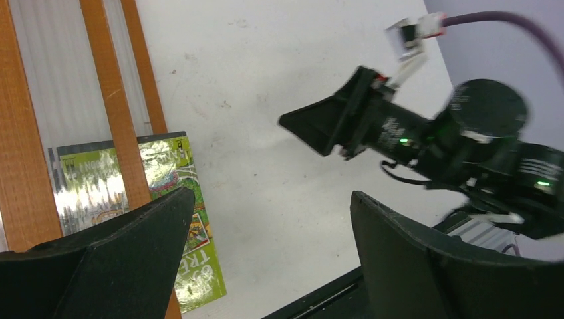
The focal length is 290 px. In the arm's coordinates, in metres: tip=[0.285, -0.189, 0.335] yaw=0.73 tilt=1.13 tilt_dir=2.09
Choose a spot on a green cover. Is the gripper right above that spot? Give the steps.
Green cover: at (90, 194)
Going straight down, the gripper lands at: (204, 209)
Offset right in the image ≈ -0.118 m
Offset up in the image ≈ 0.013 m
Image right, in the arm's axes = (cos(yaw), sin(yaw)) = (cos(0.73), sin(0.73)) = (0.745, 0.667)
Image up, in the arm's axes = (-sin(yaw), cos(yaw)) = (-0.667, 0.745)
Move = offset right × image right + offset up × image up = -0.118 × (0.745, 0.667) + 0.013 × (-0.667, 0.745) = (-0.097, -0.069) m
Goal = tip + move = (0.285, -0.189) + (-0.097, -0.069) = (0.188, -0.258) m
Length of the move = √((-0.097)² + (-0.069)²) = 0.119 m
Lined up (within 0.02 m)? 0.119 ≥ 0.02, so no
